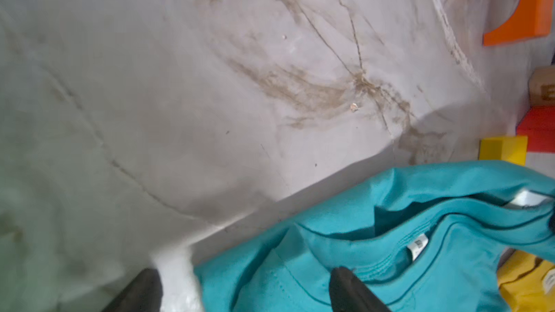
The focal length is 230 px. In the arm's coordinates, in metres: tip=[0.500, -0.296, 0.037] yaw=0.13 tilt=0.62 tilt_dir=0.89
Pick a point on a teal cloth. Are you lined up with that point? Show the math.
Teal cloth: at (264, 282)
Spot straight below the gripper: (239, 271)
Error right in the picture ≈ 0.010 m
Error up in the picture ≈ -0.004 m
Picture right, in the arm's axes = (cos(yaw), sin(yaw)) = (cos(0.13), sin(0.13)) = (0.992, 0.130)
Picture up, in the arm's axes = (-sin(yaw), cos(yaw)) = (-0.130, 0.992)
Move = error right * picture right + error up * picture up = 0.010 * (0.992, 0.130) + (-0.004) * (-0.130, 0.992) = (0.010, -0.003) m
New position = tip + move = (0.500, -0.296) + (0.010, -0.003) = (0.510, -0.299) m
Length of the move = sqrt(0.010^2 + (-0.003)^2) = 0.010 m
Lined up (within 0.02 m)? 0.010 < 0.02, so yes
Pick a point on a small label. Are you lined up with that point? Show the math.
Small label: at (417, 246)
Spot straight below the gripper: (239, 271)
Error right in the picture ≈ 0.125 m
Error up in the picture ≈ -0.015 m (as if seen from straight overhead; perspective puts the point's pixel above the landing spot)
Picture right, in the arm's axes = (cos(yaw), sin(yaw)) = (cos(0.13), sin(0.13)) = (0.992, 0.130)
Picture up, in the arm's axes = (-sin(yaw), cos(yaw)) = (-0.130, 0.992)
Move = error right * picture right + error up * picture up = 0.125 * (0.992, 0.130) + (-0.015) * (-0.130, 0.992) = (0.126, 0.001) m
New position = tip + move = (0.500, -0.296) + (0.126, 0.001) = (0.626, -0.295) m
Length of the move = sqrt(0.126^2 + 0.001^2) = 0.126 m
Lined up (within 0.02 m)? 0.126 >= 0.02, so no
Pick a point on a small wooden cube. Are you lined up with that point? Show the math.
Small wooden cube: at (504, 148)
Spot straight below the gripper: (239, 271)
Error right in the picture ≈ 0.243 m
Error up in the picture ≈ 0.042 m
Picture right, in the arm's axes = (cos(yaw), sin(yaw)) = (cos(0.13), sin(0.13)) = (0.992, 0.130)
Picture up, in the arm's axes = (-sin(yaw), cos(yaw)) = (-0.130, 0.992)
Move = error right * picture right + error up * picture up = 0.243 * (0.992, 0.130) + 0.042 * (-0.130, 0.992) = (0.236, 0.073) m
New position = tip + move = (0.500, -0.296) + (0.236, 0.073) = (0.736, -0.223) m
Length of the move = sqrt(0.236^2 + 0.073^2) = 0.247 m
Lined up (within 0.02 m)? 0.247 >= 0.02, so no
